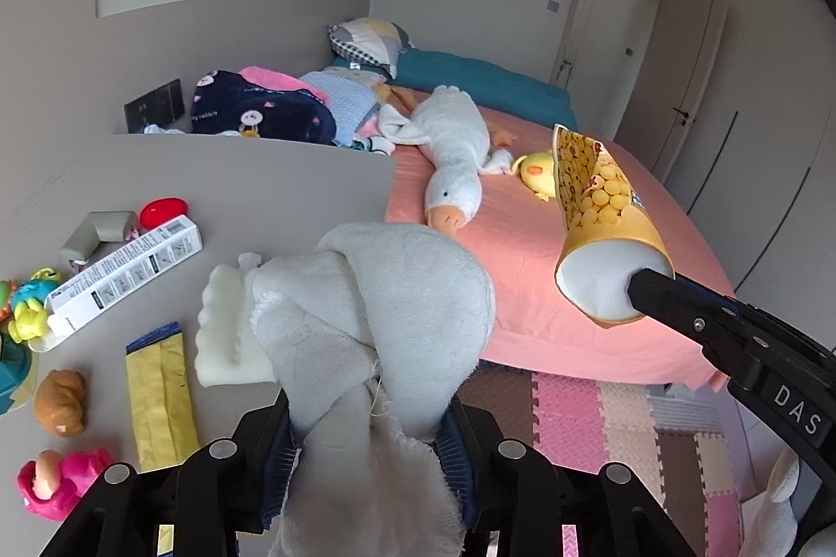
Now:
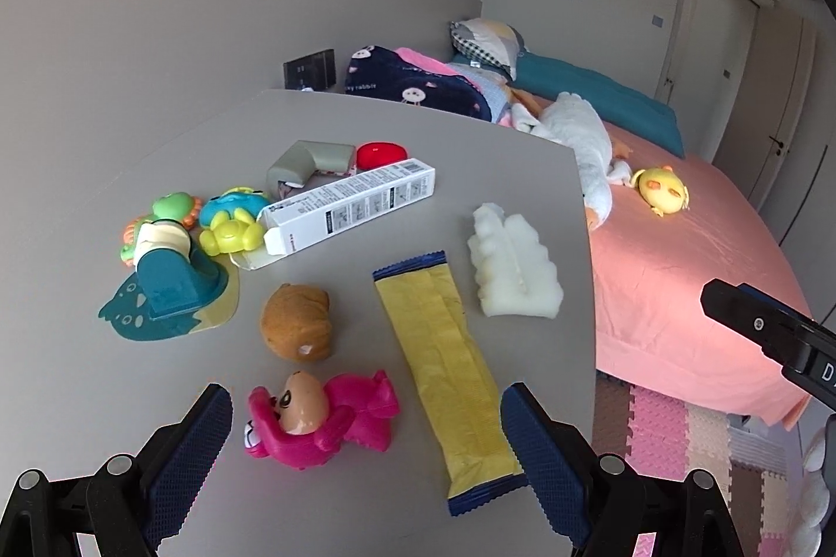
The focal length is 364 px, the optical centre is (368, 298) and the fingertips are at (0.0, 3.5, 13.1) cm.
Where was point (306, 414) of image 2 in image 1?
[45, 485]
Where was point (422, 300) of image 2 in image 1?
[147, 377]
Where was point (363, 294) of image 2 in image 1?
[117, 369]
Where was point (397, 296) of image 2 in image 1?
[135, 371]
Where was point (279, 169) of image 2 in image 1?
[67, 250]
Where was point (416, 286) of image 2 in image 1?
[148, 361]
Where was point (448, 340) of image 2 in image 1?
[157, 417]
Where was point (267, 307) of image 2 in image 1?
[36, 394]
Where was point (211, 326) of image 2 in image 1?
[20, 404]
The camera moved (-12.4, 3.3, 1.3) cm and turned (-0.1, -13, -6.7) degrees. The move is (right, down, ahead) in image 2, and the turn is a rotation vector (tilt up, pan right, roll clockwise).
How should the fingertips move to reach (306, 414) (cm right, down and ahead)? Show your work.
In image 1: (45, 485)
Lens distortion: too large to triangulate
Depth ≈ 13.4 cm
Right of the camera ≈ -2.4 cm
Down from the camera ≈ 4.5 cm
Offset = (right, down, depth) - fingertips = (-2.4, 4.5, 13.4) - (0.0, 3.5, 13.1) = (-2.4, 1.0, 0.3) cm
Would the fingertips close on that exact spot? maybe
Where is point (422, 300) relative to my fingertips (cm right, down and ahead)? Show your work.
In image 1: (147, 377)
Lens distortion: too large to triangulate
Depth ≈ 20.3 cm
Right of the camera = (x - centre x) · depth / focal length = (422 - 368) · 20.3 / 364 = 3.0 cm
Down from the camera = (y - centre y) · depth / focal length = (300 - 298) · 20.3 / 364 = 0.1 cm
Offset = (right, down, depth) - fingertips = (3.0, 0.1, 20.3) - (0.0, 3.5, 13.1) = (3.0, -3.4, 7.2) cm
Would the fingertips close on that exact spot? no
